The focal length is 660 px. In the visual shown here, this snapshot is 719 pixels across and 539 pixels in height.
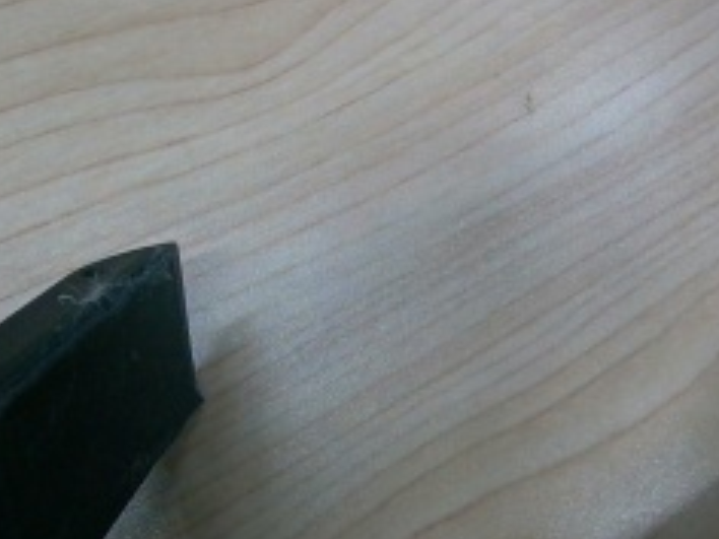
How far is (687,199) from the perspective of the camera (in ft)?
0.337

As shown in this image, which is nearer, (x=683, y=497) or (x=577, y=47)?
(x=683, y=497)

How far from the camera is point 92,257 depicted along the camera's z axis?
0.363 ft

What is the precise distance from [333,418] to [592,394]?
1.47 inches

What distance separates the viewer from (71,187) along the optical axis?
0.116 meters

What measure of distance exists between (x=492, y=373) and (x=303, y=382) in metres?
0.028

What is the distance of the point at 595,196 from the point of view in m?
0.105

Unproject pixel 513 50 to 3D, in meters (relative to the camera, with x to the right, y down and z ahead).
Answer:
(0.028, -0.041, 0.118)

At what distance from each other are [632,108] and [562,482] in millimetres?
65

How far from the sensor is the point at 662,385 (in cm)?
9.2

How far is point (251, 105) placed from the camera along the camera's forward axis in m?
0.119

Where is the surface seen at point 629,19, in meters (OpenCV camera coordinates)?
(0.051, -0.048, 0.118)

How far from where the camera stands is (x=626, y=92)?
112 mm

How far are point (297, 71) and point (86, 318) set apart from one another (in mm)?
67

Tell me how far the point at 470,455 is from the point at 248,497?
0.031 meters

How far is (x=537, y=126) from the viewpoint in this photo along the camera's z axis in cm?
11.1

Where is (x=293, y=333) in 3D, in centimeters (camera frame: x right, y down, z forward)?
(-0.9, 1.0, 10.2)

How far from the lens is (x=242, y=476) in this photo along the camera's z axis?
0.094 meters

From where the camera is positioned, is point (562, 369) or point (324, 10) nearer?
point (562, 369)
